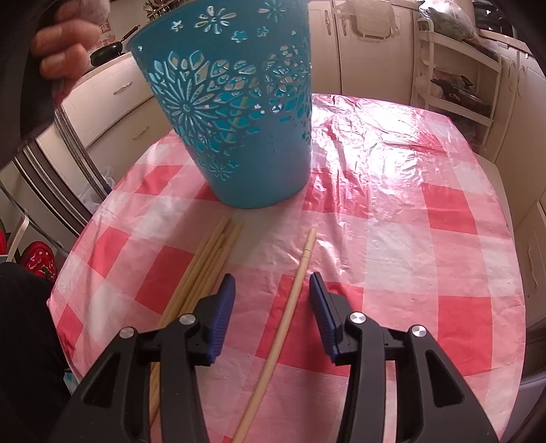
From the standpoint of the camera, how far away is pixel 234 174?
0.475ft

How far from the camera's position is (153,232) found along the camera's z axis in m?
0.181

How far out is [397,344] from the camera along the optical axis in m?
0.064

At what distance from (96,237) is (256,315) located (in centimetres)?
22.6

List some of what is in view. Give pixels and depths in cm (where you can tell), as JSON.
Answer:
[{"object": "red-checked tablecloth", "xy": [392, 211], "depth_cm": 14.8}, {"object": "single chopstick", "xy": [290, 306], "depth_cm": 12.0}, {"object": "fridge", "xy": [51, 177]}]

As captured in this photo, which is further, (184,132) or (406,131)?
(406,131)

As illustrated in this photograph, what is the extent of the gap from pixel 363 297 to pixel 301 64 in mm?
148

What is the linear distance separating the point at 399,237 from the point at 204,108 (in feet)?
0.505

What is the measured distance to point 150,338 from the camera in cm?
6.4

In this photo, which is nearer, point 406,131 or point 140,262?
point 140,262

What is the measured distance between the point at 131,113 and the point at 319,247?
4.384 ft

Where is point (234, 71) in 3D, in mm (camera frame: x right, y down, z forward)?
(-19, -79, 83)

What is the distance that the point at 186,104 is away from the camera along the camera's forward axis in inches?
3.82

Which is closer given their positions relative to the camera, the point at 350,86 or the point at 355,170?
the point at 355,170

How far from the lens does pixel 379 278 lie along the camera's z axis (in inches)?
4.69

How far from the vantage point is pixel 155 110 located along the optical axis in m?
1.054

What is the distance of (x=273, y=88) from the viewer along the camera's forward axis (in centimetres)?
9.9

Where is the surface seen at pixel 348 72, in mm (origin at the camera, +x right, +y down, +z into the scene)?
(366, -755, 762)
